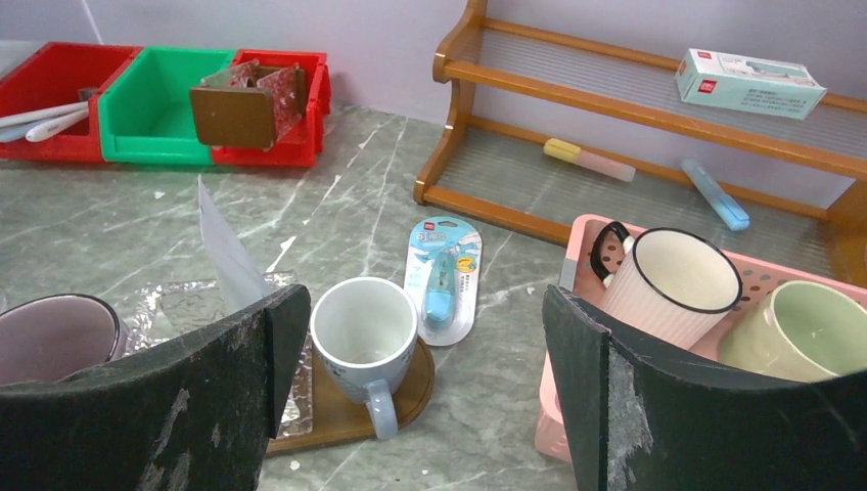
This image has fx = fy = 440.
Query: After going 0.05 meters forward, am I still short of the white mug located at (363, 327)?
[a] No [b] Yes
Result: b
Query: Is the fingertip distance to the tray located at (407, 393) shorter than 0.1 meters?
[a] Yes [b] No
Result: b
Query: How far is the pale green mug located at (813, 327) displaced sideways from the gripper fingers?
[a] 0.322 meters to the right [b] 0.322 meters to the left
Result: a
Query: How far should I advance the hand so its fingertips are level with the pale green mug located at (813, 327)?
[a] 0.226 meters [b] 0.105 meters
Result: b
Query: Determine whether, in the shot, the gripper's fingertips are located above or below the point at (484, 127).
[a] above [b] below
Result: b
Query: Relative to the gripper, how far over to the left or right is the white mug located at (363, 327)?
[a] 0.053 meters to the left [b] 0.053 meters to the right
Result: a
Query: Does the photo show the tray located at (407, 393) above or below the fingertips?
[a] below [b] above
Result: a
